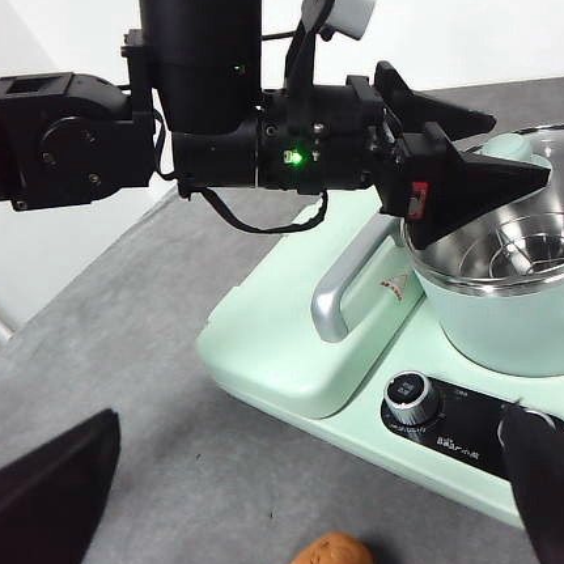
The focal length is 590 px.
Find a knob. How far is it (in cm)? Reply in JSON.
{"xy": [411, 398], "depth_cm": 40.0}
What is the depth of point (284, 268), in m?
0.554
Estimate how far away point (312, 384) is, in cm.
43.5
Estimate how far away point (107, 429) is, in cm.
11.5
